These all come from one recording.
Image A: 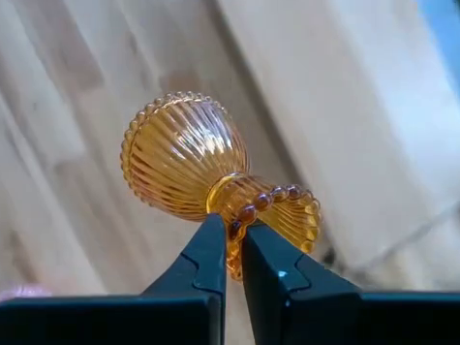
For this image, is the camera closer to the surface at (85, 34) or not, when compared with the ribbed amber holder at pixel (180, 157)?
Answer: nope
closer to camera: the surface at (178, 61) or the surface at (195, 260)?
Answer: The closer one is the surface at (195, 260).
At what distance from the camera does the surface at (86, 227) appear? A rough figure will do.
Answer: About 11 inches from the camera.
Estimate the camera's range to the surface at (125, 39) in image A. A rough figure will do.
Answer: The surface at (125, 39) in image A sits about 12 inches away.
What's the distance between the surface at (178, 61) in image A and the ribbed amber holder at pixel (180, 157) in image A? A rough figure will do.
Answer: 8 inches
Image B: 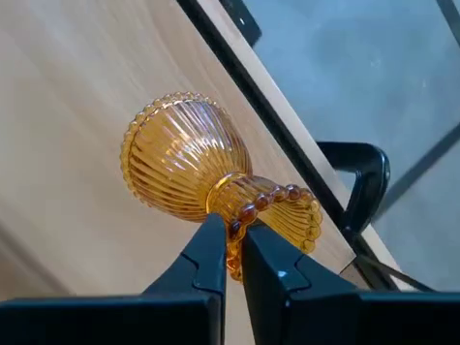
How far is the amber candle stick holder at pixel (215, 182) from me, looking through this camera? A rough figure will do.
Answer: Roughly 5 inches from the viewpoint.
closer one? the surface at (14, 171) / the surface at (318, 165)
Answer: The surface at (14, 171) is closer.
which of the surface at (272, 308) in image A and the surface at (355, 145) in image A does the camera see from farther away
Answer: The surface at (355, 145) in image A is further.
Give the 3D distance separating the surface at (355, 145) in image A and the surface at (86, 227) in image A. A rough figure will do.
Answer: I get 11 inches.
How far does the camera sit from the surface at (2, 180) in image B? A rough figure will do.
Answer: I'd estimate 8 inches.
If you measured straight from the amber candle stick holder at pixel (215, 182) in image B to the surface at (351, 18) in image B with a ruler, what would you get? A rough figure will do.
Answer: 53 inches or so.
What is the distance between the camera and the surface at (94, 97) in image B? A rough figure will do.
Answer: I'd estimate 8 inches.
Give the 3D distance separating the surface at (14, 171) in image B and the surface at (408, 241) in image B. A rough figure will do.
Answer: Looks like 62 inches.
